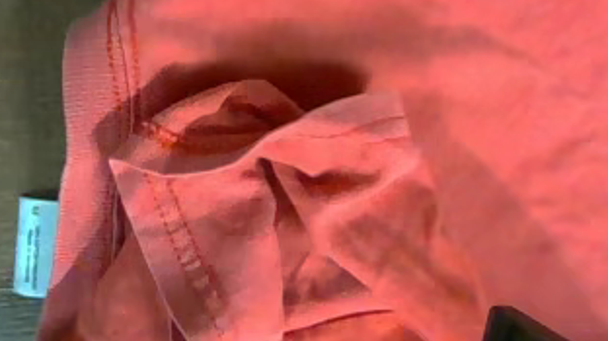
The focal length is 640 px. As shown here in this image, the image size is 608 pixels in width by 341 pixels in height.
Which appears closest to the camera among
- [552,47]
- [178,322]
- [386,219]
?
[178,322]

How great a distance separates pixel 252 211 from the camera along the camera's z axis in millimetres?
188

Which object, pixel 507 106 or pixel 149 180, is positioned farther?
pixel 507 106

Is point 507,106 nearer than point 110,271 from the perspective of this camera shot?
No

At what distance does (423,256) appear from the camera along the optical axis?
0.664 ft

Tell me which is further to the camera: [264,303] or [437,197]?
[437,197]

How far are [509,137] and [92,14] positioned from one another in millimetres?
144

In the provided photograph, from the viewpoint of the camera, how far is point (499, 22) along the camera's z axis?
0.718ft

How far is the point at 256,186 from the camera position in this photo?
0.615ft

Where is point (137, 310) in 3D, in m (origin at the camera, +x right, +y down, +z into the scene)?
(-0.049, 0.041, 0.185)

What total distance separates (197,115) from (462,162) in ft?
0.307

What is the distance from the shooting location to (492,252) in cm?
22.9

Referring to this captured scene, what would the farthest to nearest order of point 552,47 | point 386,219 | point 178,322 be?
point 552,47 → point 386,219 → point 178,322

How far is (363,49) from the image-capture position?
21.3 cm

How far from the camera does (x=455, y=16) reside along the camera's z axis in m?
0.217

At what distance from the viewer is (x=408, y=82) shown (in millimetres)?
216

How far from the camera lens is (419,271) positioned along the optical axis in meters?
0.201

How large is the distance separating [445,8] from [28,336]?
0.591ft

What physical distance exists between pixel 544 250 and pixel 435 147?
2.06 inches

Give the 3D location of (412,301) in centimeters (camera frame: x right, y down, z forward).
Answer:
(3.1, 3.9, 20.0)

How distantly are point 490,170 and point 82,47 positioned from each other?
141 mm

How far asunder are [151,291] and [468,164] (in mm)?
114

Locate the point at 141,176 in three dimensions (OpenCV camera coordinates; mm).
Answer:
(-47, 2, 178)
